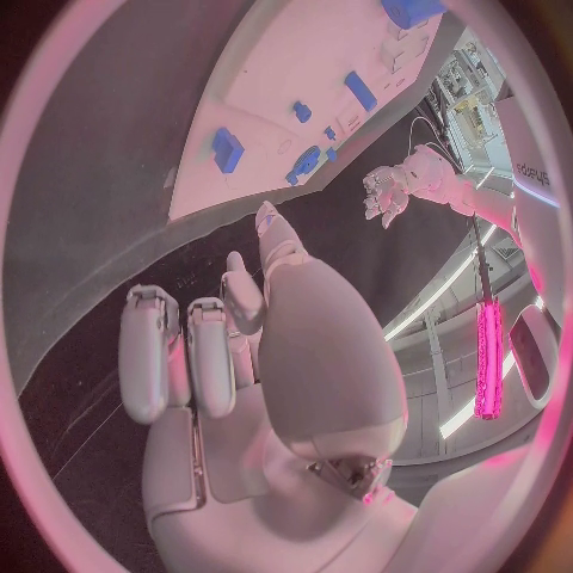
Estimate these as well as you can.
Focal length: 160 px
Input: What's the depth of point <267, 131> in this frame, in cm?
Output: about 14 centimetres
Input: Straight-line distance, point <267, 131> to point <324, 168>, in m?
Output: about 0.39 metres
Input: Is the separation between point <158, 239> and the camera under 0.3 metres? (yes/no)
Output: yes
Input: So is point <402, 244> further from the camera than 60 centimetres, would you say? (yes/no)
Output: yes
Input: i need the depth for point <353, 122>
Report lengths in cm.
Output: about 23 centimetres
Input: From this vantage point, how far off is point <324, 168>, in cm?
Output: about 46 centimetres
